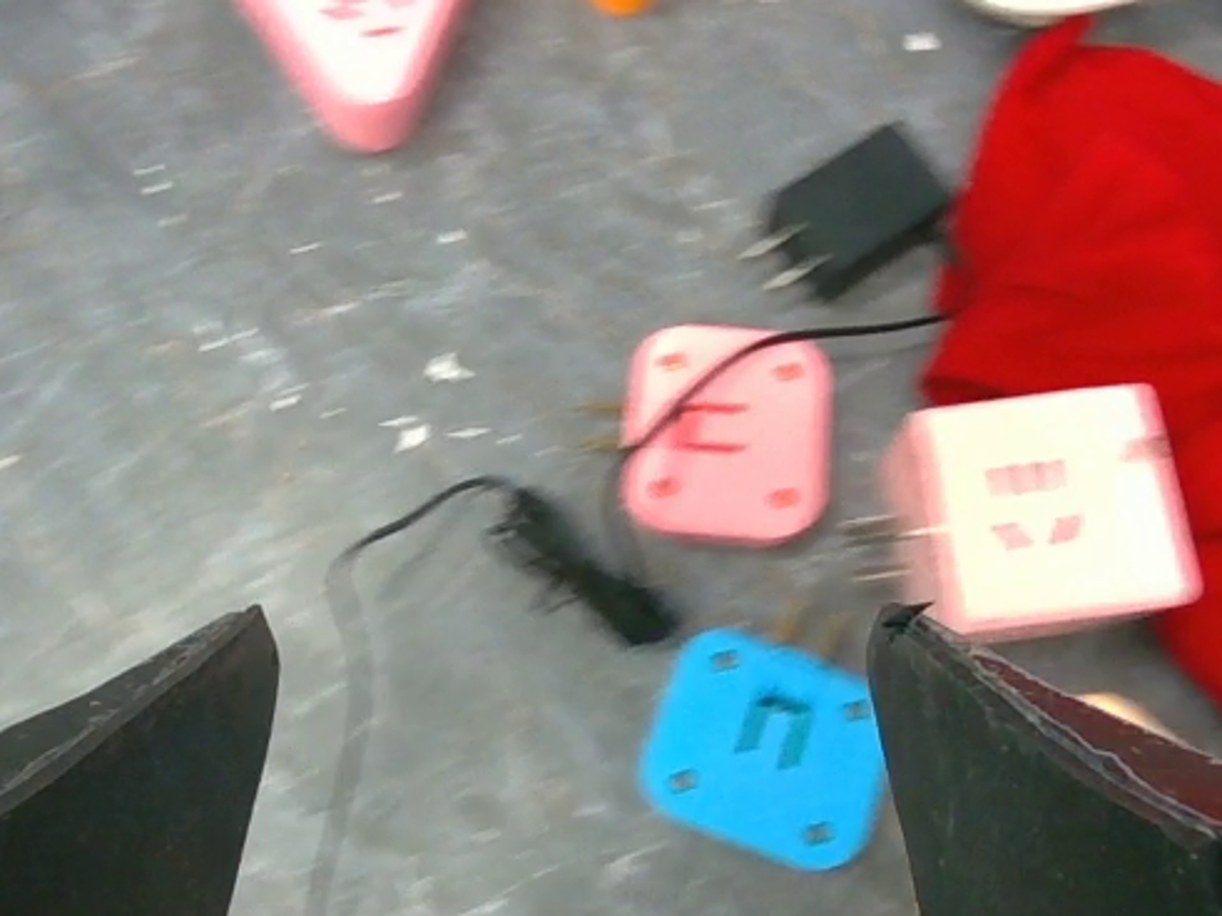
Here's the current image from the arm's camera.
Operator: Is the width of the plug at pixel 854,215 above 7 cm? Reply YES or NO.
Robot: NO
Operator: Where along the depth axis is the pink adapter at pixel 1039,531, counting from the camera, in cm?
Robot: 27.0
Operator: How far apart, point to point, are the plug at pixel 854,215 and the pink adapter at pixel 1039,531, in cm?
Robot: 11.7
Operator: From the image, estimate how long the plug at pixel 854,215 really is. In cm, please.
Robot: 5.3
